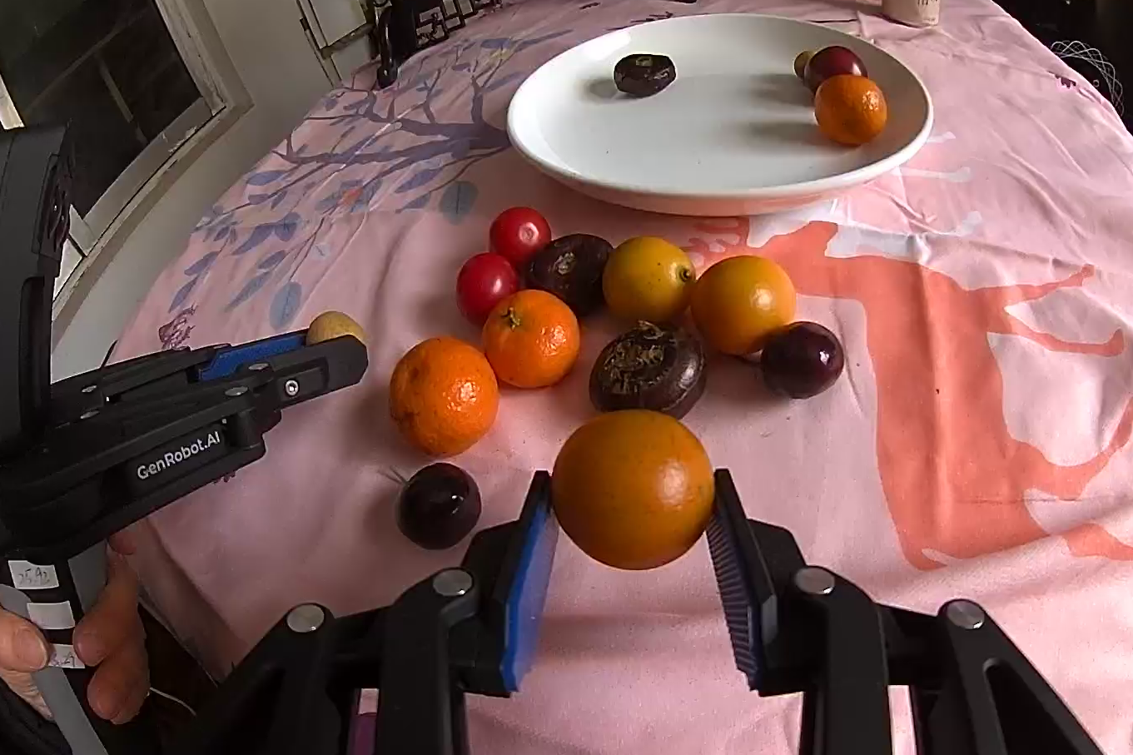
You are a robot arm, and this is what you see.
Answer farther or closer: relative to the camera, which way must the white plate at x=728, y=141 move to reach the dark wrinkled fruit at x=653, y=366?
closer
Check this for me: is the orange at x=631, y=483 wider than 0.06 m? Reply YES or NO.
NO
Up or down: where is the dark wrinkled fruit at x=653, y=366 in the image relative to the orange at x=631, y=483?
up
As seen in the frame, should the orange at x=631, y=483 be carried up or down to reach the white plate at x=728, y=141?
up
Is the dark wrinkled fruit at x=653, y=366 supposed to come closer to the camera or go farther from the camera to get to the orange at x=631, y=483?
closer
